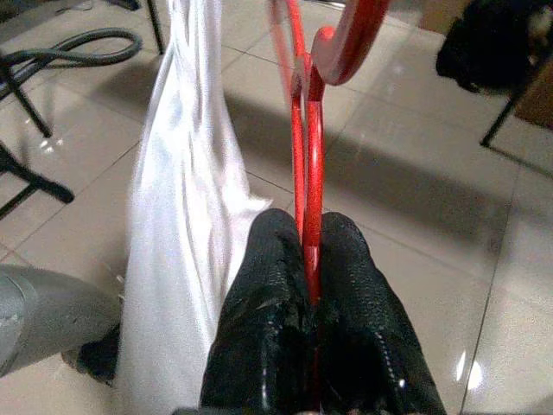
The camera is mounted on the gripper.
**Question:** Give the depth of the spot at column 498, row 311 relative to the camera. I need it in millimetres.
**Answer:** 843 mm

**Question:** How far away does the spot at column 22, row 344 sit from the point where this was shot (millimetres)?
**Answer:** 309 mm

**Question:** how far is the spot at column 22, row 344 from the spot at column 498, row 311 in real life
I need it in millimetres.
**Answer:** 949 mm

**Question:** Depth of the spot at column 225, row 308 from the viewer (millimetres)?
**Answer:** 64 mm

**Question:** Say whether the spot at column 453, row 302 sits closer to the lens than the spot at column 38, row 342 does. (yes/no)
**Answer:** No

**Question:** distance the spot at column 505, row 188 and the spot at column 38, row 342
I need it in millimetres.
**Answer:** 1146 mm

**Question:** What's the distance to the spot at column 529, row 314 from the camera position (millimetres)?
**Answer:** 837 mm

